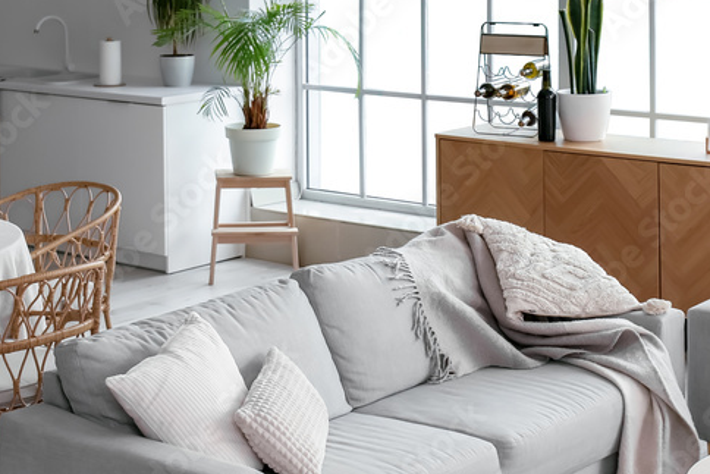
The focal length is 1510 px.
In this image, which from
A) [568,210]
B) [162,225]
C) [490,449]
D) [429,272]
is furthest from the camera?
[162,225]

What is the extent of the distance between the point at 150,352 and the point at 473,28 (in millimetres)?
4026

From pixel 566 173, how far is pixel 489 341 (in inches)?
76.7

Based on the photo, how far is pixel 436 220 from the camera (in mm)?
7398

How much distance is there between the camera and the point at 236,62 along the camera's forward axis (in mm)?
7374

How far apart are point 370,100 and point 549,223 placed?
1703mm

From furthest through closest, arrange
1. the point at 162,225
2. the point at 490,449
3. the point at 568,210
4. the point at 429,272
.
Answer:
the point at 162,225
the point at 568,210
the point at 429,272
the point at 490,449

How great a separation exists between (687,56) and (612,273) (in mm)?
1114

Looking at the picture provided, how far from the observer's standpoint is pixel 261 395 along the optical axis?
375 cm

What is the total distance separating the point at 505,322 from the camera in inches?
186

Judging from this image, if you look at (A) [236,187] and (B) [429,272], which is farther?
(A) [236,187]

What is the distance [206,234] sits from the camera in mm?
7913

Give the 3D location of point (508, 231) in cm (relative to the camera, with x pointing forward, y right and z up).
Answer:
(488, 49, 2)

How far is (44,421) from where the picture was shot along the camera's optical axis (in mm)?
3649

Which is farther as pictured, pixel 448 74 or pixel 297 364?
pixel 448 74

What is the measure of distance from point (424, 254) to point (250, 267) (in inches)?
128

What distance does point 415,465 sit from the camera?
3.79 metres

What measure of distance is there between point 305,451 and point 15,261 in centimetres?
155

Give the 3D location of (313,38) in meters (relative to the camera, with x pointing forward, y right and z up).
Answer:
(8.08, -0.23, 1.06)

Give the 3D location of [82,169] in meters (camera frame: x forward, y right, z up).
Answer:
(8.02, -1.46, 0.36)

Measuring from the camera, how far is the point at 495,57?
706 centimetres

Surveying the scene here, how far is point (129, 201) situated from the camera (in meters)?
7.84
